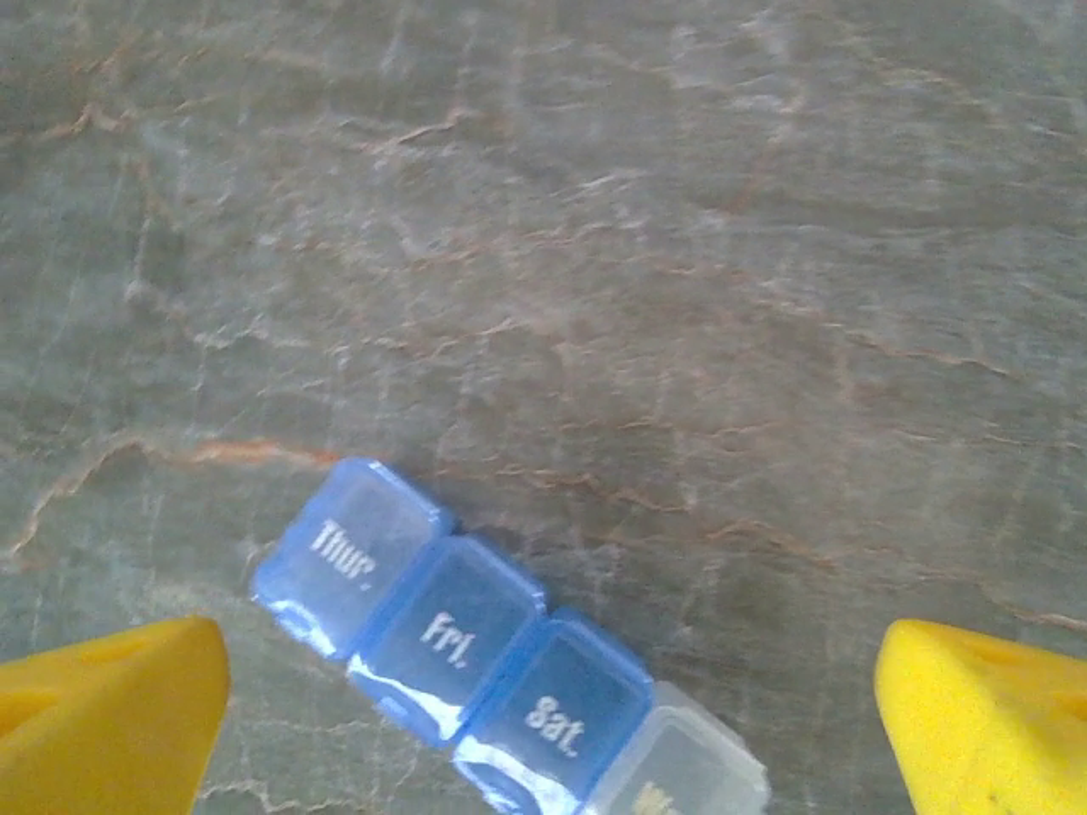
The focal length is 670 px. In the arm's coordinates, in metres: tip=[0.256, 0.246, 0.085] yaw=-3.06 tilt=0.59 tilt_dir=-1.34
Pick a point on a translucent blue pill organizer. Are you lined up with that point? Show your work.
Translucent blue pill organizer: at (357, 535)
Going straight down, the gripper lands at: (581, 584)
Gap right in the image ≈ -0.047 m
Gap up in the image ≈ 0.013 m
Image right, in the arm's axes = (cos(yaw), sin(yaw)) = (cos(-3.06), sin(-3.06)) = (-0.997, -0.082)
Image up, in the arm's axes = (-sin(yaw), cos(yaw)) = (0.082, -0.997)
Move = gap right · image right + gap up · image up = -0.047 · (-0.997, -0.082) + 0.013 · (0.082, -0.997) = (0.048, -0.009) m
Goal = tip + move = (0.256, 0.246) + (0.048, -0.009) = (0.304, 0.237) m
Length of the move = √(0.048² + (-0.009)²) = 0.049 m
Lined up (within 0.02 m)? 0.049 ≥ 0.02, so no
